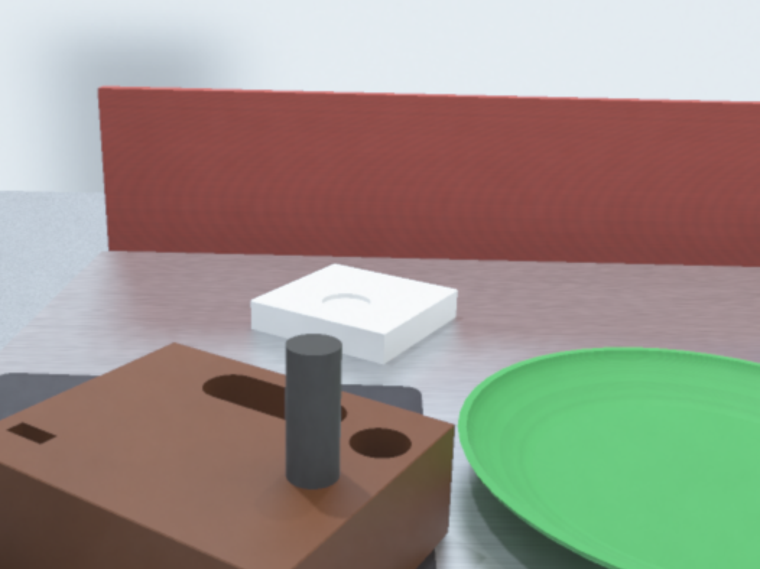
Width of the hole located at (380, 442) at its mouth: 1 inch
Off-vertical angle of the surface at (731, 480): 90 degrees
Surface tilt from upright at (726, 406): 69 degrees
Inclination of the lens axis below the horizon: 19 degrees
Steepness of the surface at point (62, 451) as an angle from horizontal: 0 degrees
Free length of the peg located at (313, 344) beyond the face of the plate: 2 inches
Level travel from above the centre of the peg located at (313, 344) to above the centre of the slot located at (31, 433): 5 inches
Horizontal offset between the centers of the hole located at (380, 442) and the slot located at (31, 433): 6 inches
